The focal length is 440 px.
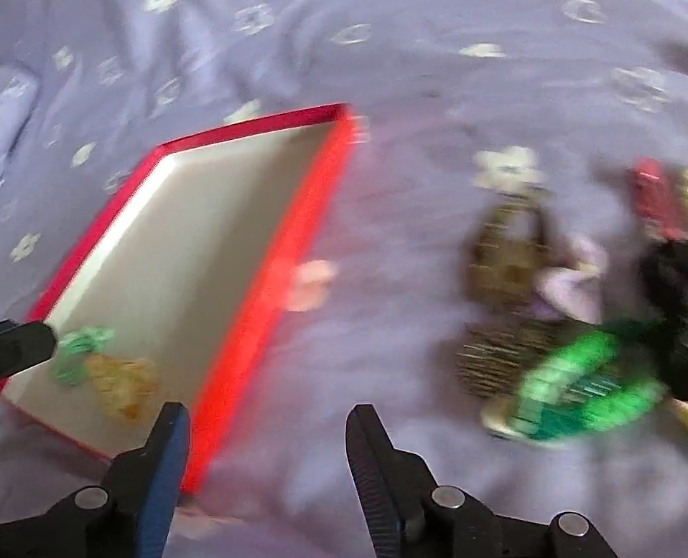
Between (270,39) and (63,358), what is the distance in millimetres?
411

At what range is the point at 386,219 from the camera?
26.3 cm

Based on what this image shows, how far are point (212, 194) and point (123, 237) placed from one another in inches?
3.70

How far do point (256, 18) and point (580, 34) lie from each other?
36.8cm

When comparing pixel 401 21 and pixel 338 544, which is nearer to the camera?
pixel 338 544

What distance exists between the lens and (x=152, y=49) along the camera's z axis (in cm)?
50.0

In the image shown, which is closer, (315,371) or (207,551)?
(207,551)

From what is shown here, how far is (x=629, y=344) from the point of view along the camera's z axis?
0.517 ft

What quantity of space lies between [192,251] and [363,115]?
0.573ft

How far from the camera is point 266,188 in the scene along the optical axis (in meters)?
0.327

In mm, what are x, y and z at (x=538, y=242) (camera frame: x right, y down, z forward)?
(101, -19, 212)

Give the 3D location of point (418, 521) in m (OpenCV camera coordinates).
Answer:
(0.015, 0.044, 0.073)

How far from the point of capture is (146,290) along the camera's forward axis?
29.9 cm

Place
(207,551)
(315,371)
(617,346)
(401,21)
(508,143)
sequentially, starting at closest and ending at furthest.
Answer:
1. (207,551)
2. (617,346)
3. (315,371)
4. (508,143)
5. (401,21)

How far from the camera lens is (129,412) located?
21.2 centimetres

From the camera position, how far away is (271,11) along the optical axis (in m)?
0.463

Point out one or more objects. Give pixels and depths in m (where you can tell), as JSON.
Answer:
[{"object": "green hair tie", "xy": [79, 357]}, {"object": "red-rimmed white tray", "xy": [298, 253], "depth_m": 0.255}, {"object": "green clip", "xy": [585, 389], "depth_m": 0.152}]

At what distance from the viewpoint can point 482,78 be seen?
1.025 ft
